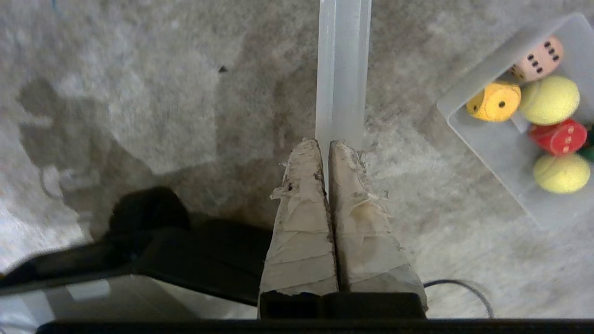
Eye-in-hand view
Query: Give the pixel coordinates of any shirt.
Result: Can't see any shirt
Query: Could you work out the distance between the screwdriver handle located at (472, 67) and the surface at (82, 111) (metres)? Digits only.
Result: Can't see any screwdriver handle
